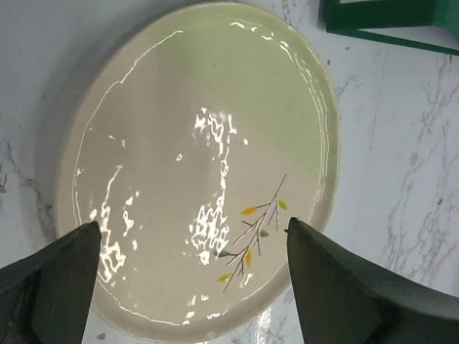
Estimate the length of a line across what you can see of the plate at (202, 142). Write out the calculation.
Real size ≈ 20.7 cm
Edge pixels: (105, 320), (288, 27)
Size in the image = √((288 − 105)² + (320 − 27)²) = 345 px
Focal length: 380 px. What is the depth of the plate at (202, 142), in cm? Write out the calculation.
Depth = focal length × real size / size in the image = 380 × 20.7 / 345 = 22.8 cm
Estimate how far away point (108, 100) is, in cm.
19.5
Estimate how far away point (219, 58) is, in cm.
22.7
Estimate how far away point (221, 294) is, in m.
0.272
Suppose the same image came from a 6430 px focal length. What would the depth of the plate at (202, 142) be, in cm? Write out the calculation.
Depth = focal length × real size / size in the image = 6430 × 20.7 / 345 = 385.8 cm
